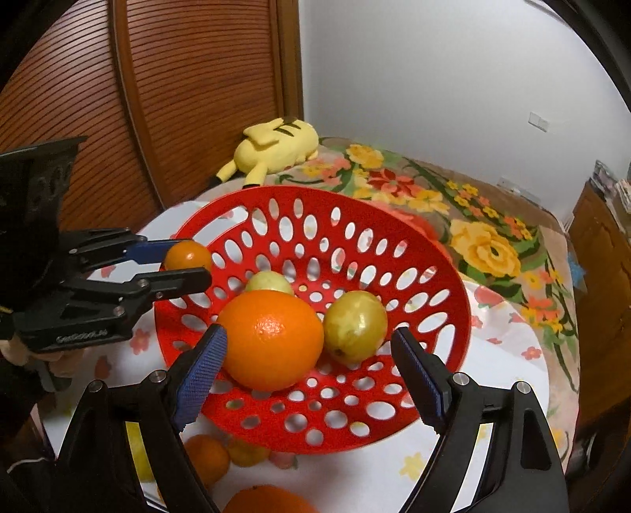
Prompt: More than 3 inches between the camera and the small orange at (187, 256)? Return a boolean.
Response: true

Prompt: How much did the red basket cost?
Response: The photo can't tell me that.

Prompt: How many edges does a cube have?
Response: A cube has twelve edges.

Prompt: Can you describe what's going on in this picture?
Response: A gripper camera looks down at a red perforated basket holding fruit on a white surface, with more fruit around it, another gripper at the left holding a small orange fruit, and a flowery bed behind.

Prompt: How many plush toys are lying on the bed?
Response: Just one.

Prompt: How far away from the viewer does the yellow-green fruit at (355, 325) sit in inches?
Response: The photo places the yellow-green fruit at (355, 325) at a depth of 7.1 inches.

